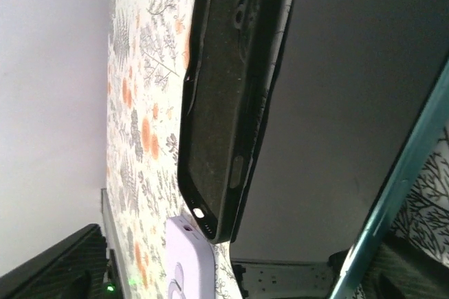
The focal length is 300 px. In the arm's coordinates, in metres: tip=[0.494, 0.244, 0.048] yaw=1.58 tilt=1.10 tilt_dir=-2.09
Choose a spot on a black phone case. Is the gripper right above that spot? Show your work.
Black phone case: at (219, 44)
Going straight down, the gripper lands at: (306, 227)
Gap right in the picture ≈ -0.067 m
Gap up in the picture ≈ 0.090 m
Picture right, in the arm's axes = (cos(yaw), sin(yaw)) = (cos(1.58), sin(1.58)) = (-0.009, 1.000)
Picture up, in the arm's axes = (-sin(yaw), cos(yaw)) = (-1.000, -0.009)
Move = gap right × picture right + gap up × picture up = -0.067 × (-0.009, 1.000) + 0.090 × (-1.000, -0.009) = (-0.089, -0.068) m
New position = tip + move = (0.494, 0.244) + (-0.089, -0.068) = (0.405, 0.176) m
Length of the move = √((-0.089)² + (-0.068)²) = 0.112 m
Lined up (within 0.02 m)? 0.112 ≥ 0.02, so no
